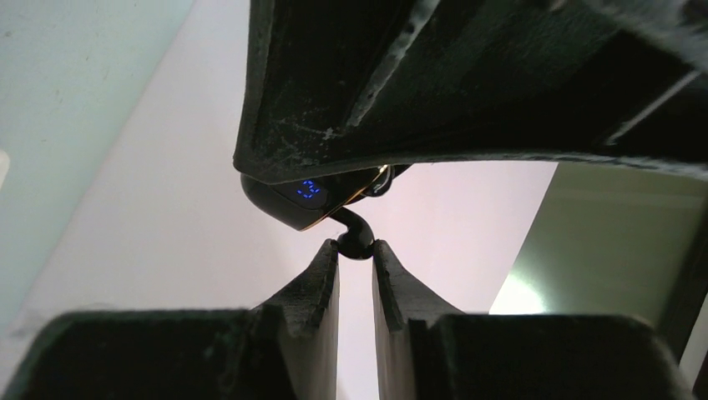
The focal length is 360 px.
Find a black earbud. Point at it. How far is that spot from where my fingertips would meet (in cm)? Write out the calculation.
Where the fingertips would meet: pixel (355, 243), depth ≈ 14.9 cm
Black earbud: pixel (355, 241), depth ≈ 14.0 cm
Ahead = object depth - fingertip depth = 14.0 - 14.9 = -0.9 cm
Right of the fingertips ≈ 0.0 cm
Down from the fingertips ≈ -0.2 cm
Straight-line distance = sqrt(ahead^2 + right^2 + down^2) = sqrt((-0.9)^2 + 0.0^2 + (-0.2)^2) = 0.9 cm
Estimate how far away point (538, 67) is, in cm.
6.1
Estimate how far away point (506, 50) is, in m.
0.060
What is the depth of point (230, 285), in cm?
72.0
